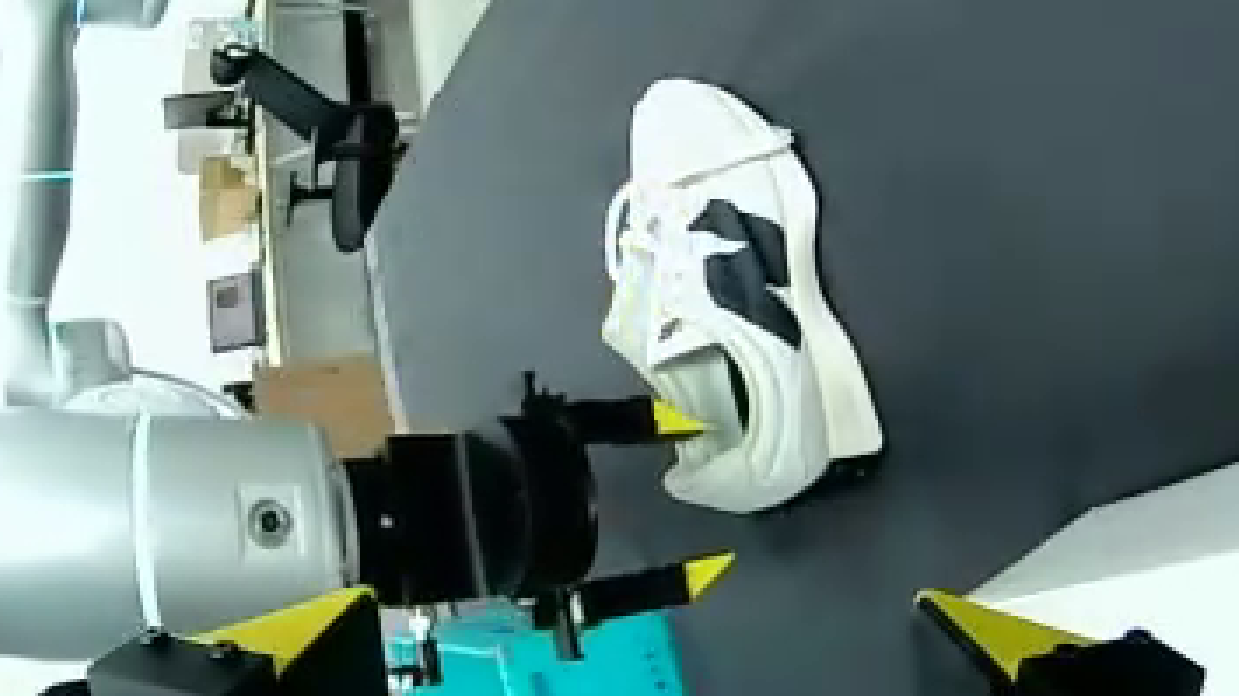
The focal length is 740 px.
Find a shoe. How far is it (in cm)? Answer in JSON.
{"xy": [719, 316], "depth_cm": 39.7}
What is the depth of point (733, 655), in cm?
53.1
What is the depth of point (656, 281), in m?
0.42
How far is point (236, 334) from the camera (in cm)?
291.9
